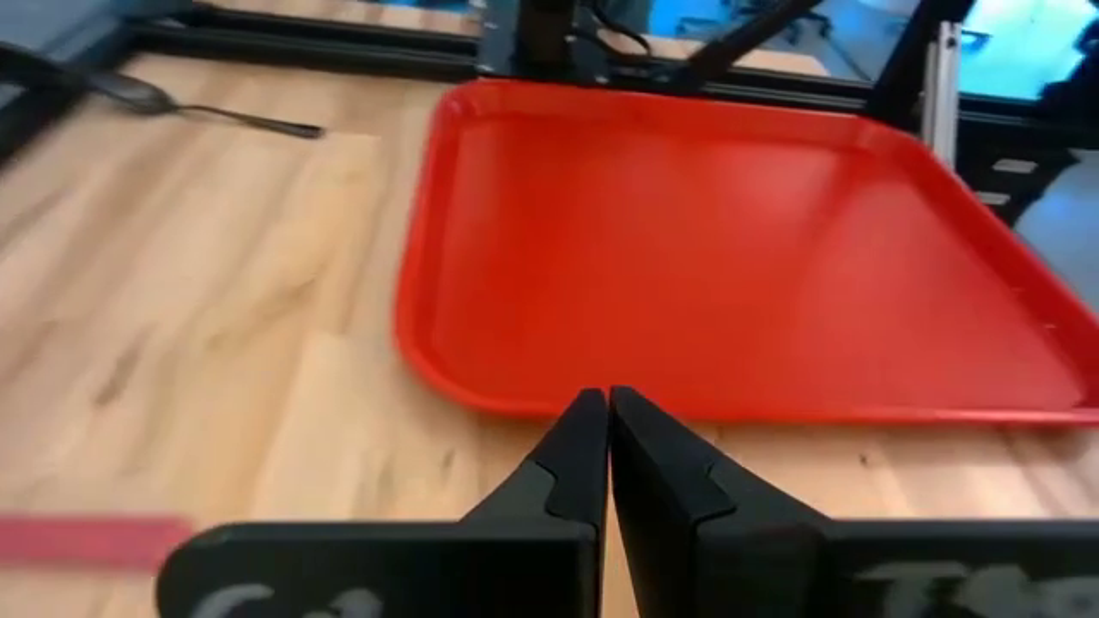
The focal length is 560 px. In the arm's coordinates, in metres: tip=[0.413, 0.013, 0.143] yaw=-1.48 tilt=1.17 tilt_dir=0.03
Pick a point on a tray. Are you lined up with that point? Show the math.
Tray: at (722, 242)
Where the gripper would land, going straight down: below the picture
Error right in the picture: about 0.130 m
Error up in the picture: about 0.266 m
Picture right, in the arm's axes = (cos(yaw), sin(yaw)) = (cos(-1.48), sin(-1.48)) = (0.091, -0.996)
Picture up, in the arm's axes = (-sin(yaw), cos(yaw)) = (0.996, 0.091)
Move = error right * picture right + error up * picture up = 0.130 * (0.091, -0.996) + 0.266 * (0.996, 0.091) = (0.277, -0.105) m
Goal = tip + move = (0.413, 0.013) + (0.277, -0.105) = (0.690, -0.092) m
Length of the move = sqrt(0.277^2 + (-0.105)^2) = 0.296 m
Lined up (within 0.02 m)? 0.296 >= 0.02, so no
